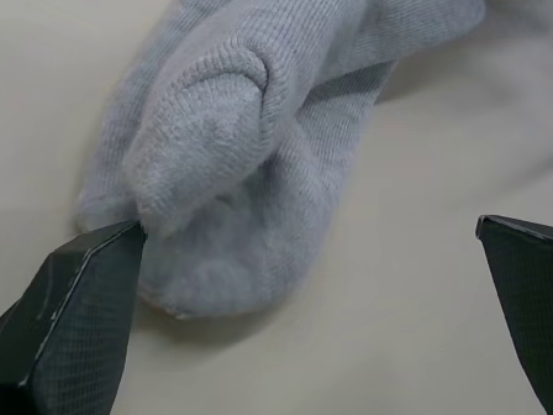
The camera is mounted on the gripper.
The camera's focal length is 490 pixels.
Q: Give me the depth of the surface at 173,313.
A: 0.109 m, roughly.
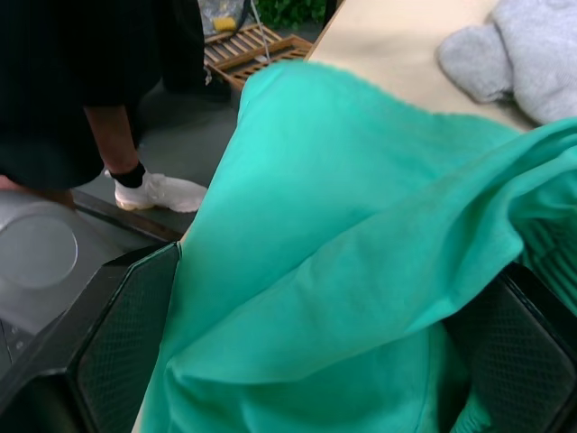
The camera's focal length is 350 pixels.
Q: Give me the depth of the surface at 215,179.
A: 0.120 m, roughly.
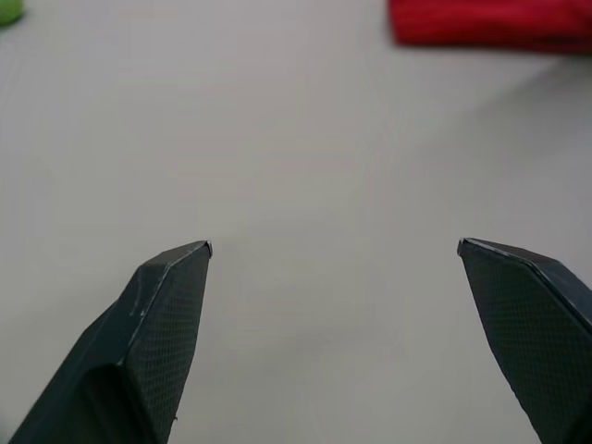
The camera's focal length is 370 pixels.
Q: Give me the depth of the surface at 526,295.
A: 0.072 m, roughly.
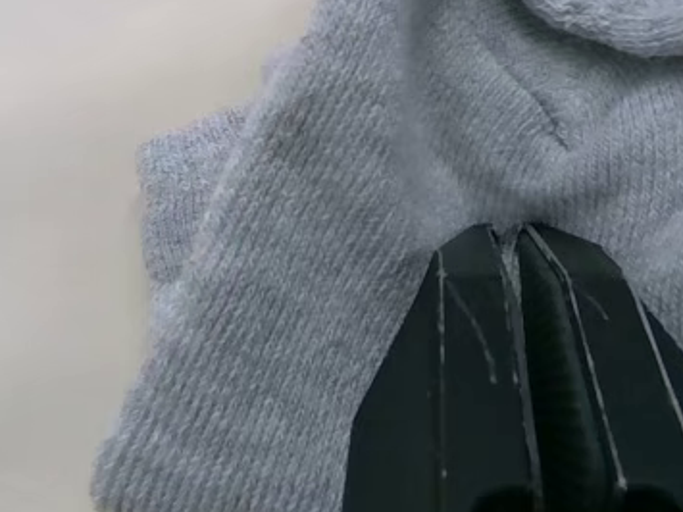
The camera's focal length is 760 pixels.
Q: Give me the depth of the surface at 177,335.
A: 0.084 m, roughly.
